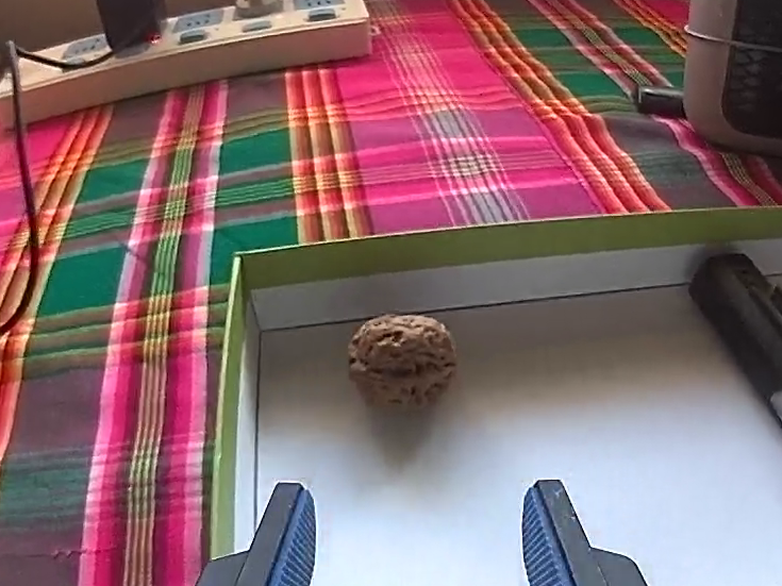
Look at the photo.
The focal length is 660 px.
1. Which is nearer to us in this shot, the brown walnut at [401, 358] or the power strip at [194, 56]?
the brown walnut
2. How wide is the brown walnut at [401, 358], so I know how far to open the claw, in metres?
about 0.032 metres
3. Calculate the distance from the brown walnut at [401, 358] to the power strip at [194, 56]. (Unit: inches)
about 11.2 inches
